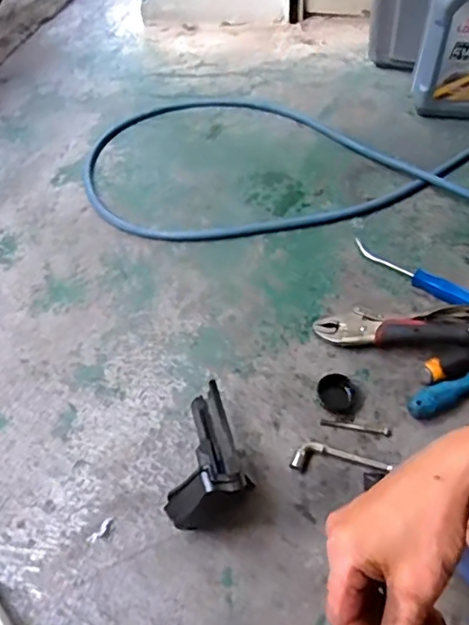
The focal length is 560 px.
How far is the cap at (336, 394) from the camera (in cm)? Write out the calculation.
Endpoints: (337, 373), (337, 415)
Real span: about 4.9 cm
Apparent span = 415 - 373 = 42 px
Depth = focal length * real span / apparent span = 560 * 4.9 / 42 = 65.3 cm
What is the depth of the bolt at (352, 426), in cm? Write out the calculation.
Endpoints: (320, 422), (392, 433)
Real span: about 8.4 cm
Apparent span = sqrt((392 - 320)^2 + (433 - 422)^2) = 73 px
Depth = focal length * real span / apparent span = 560 * 8.4 / 73 = 64.4 cm
